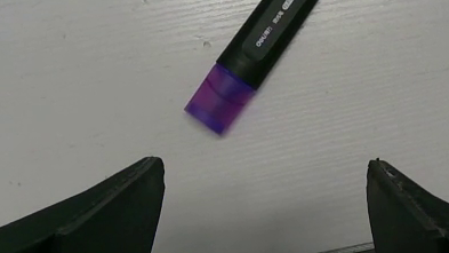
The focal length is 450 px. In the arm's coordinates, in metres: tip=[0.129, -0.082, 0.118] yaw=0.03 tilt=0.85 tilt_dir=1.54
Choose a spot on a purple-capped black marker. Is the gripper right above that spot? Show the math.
Purple-capped black marker: pixel (258, 45)
Spot straight below the gripper: (258, 139)
Gap right in the picture ≈ 0.000 m
Gap up in the picture ≈ 0.053 m
Picture right, in the arm's axes = (cos(yaw), sin(yaw)) = (cos(0.03), sin(0.03)) = (1.000, 0.030)
Picture up, in the arm's axes = (-sin(yaw), cos(yaw)) = (-0.030, 1.000)
Move = gap right * picture right + gap up * picture up = 0.000 * (1.000, 0.030) + 0.053 * (-0.030, 1.000) = (-0.002, 0.053) m
Target = tip + move = (0.129, -0.082) + (-0.002, 0.053) = (0.127, -0.029) m
Length of the move = sqrt((-0.002)^2 + 0.053^2) = 0.053 m
Lined up (within 0.02 m)? 0.053 >= 0.02, so no
